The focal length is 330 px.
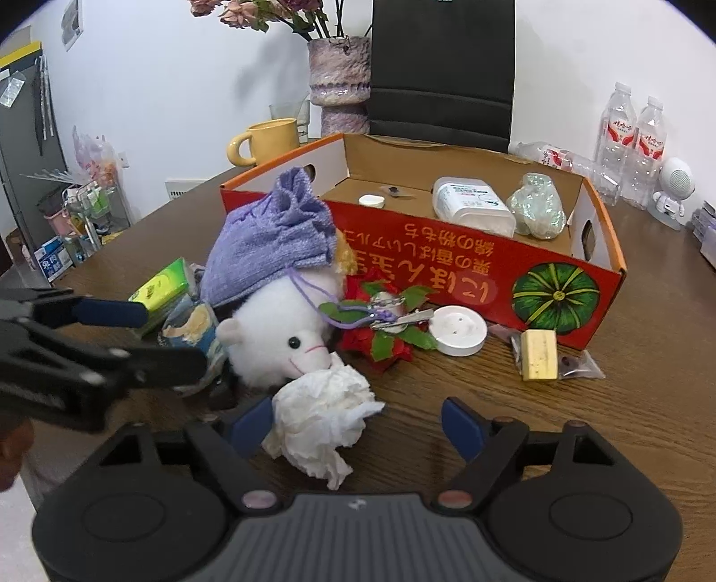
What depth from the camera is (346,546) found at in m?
0.04

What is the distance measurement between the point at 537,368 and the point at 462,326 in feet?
0.19

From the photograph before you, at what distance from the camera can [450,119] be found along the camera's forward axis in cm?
47.8

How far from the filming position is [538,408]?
0.18 m

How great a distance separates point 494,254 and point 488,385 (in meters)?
0.08

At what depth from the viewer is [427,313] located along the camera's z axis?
0.672ft

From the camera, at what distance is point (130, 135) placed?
1.04m

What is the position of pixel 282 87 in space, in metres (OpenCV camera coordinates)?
(-0.197, -0.600, 0.682)

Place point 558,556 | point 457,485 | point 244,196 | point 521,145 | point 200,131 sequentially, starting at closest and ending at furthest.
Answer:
point 558,556, point 457,485, point 244,196, point 521,145, point 200,131

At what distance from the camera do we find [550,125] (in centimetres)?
48.1

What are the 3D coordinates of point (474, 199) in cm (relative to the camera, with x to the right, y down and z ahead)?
(10.9, -11.6, 28.7)

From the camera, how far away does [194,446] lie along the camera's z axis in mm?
72

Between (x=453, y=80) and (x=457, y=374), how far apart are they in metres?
0.50

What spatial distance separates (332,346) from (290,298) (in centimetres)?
3.7

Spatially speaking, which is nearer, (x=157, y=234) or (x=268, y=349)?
(x=268, y=349)

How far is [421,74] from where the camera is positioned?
445 millimetres

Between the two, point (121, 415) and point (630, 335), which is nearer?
point (121, 415)

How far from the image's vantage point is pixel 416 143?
377 mm

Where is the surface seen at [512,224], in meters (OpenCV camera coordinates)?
(0.144, -0.092, 0.281)

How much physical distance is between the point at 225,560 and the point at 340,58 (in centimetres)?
68.5

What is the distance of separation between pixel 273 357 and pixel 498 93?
52.7 centimetres

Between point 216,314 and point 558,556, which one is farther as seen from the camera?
point 216,314

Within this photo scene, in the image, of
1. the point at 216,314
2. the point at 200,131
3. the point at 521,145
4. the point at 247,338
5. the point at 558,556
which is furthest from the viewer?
the point at 200,131
